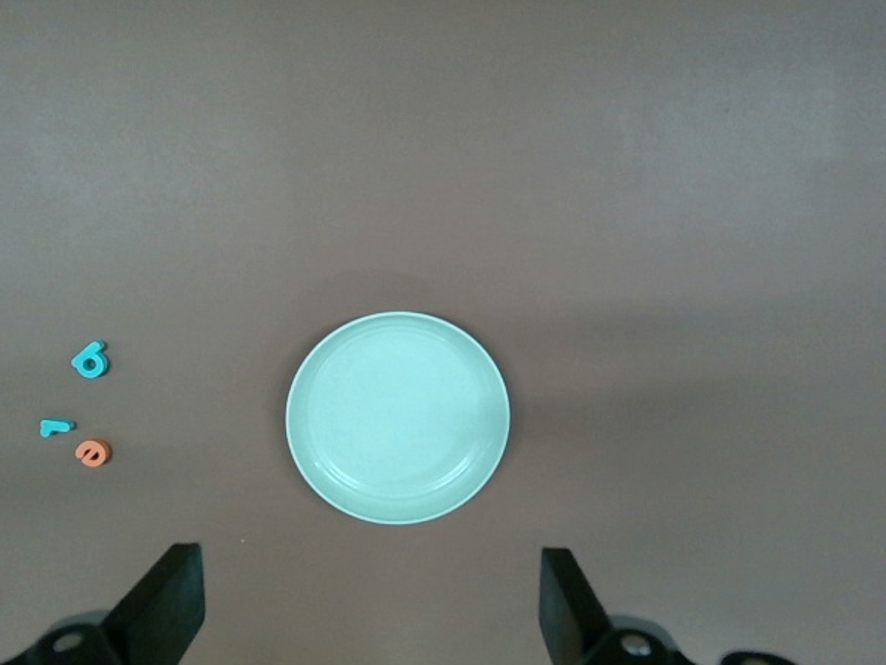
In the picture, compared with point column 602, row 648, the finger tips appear higher.
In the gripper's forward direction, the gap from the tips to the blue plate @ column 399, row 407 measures 36 cm.
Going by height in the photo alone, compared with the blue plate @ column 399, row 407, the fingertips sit lower.
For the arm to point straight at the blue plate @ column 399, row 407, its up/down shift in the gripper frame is 3 cm down.
